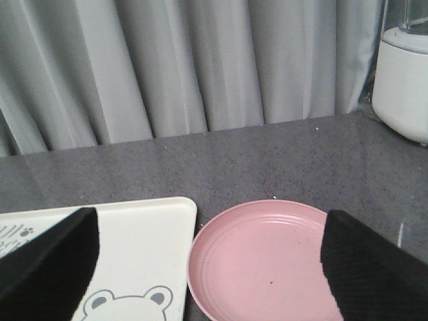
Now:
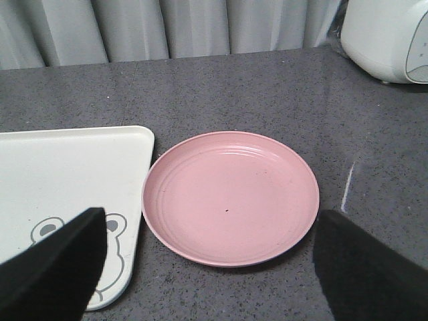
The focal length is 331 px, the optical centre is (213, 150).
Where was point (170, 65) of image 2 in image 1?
[209, 137]
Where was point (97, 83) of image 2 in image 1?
[143, 157]
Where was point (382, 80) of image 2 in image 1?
[420, 143]
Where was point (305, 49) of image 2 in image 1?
[338, 116]
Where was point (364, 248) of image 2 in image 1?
on the gripper
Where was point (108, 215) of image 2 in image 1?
[154, 287]
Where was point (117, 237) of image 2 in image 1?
[164, 311]
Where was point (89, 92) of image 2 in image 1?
[137, 166]
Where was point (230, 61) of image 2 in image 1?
[265, 131]
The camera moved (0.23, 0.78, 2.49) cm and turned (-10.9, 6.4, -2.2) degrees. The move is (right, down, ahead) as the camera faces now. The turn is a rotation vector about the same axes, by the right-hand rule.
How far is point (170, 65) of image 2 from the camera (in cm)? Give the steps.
Same point in image 1: (209, 137)
Lens distortion: small
Corrected for the turn = (209, 137) rotated by (10.9, -6.4, 2.2) degrees = (173, 71)
Shift in y = 71 - 65 = 6 px, too small to triangulate
Estimated depth: about 67.4 cm
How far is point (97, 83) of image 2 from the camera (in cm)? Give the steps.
Same point in image 1: (143, 157)
Lens distortion: small
Corrected for the turn = (143, 157) rotated by (10.9, -6.4, 2.2) degrees = (103, 89)
Shift in x = 103 - 97 = 6 px, too small to triangulate
Estimated depth: about 62.8 cm
